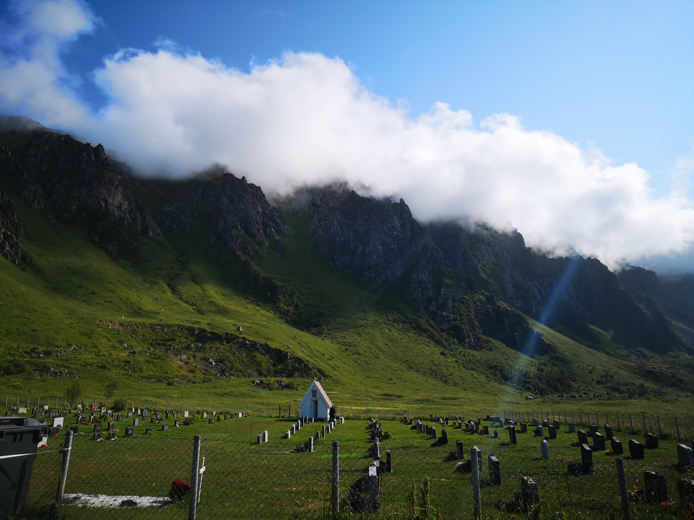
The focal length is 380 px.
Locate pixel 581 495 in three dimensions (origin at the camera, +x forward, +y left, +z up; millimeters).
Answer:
(12664, -7870, -7904)

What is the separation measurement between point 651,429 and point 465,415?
32908 millimetres

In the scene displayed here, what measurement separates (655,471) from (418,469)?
9.46 metres

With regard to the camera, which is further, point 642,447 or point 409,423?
point 409,423

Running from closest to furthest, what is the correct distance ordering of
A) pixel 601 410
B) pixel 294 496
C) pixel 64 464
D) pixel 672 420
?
pixel 64 464
pixel 294 496
pixel 672 420
pixel 601 410

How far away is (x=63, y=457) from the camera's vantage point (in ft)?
31.5

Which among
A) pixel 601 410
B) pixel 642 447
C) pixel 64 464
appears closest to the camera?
pixel 64 464

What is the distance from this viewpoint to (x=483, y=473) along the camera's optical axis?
16156 mm

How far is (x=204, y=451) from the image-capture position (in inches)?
956

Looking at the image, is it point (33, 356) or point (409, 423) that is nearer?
point (409, 423)

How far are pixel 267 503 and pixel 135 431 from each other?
29192mm

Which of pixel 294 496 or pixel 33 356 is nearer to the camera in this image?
pixel 294 496

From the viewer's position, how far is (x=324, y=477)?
16.8 metres

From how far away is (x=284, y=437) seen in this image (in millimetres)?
33812

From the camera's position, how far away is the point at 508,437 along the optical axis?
31906 millimetres

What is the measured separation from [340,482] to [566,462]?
460 inches

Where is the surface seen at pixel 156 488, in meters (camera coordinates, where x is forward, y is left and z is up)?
(14.35, 7.24, -8.70)

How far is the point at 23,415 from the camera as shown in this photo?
4003 cm

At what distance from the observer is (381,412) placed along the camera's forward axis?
224 feet

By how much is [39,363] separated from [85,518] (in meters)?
88.2

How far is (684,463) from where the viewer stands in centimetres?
1535

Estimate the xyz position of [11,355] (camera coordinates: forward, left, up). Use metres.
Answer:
(77.94, 69.28, -19.69)

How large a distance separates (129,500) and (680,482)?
16566 millimetres
